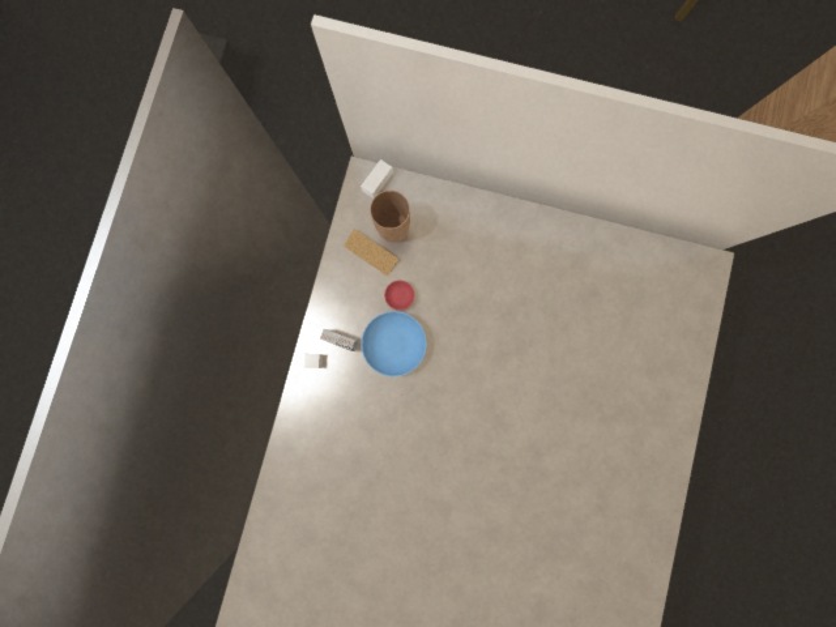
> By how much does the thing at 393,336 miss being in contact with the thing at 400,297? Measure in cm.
1.4
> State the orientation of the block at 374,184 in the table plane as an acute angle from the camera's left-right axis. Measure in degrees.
55
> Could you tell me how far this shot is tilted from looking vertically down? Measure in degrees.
5
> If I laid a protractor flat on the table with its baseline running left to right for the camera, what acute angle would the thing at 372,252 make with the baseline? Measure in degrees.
35
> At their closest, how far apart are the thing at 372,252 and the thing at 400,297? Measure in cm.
3.1
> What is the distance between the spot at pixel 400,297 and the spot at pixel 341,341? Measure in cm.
20.0
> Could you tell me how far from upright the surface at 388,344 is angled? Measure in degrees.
90
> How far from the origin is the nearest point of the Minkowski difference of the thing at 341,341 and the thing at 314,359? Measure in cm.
3.6
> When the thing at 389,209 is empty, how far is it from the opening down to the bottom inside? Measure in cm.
14.3
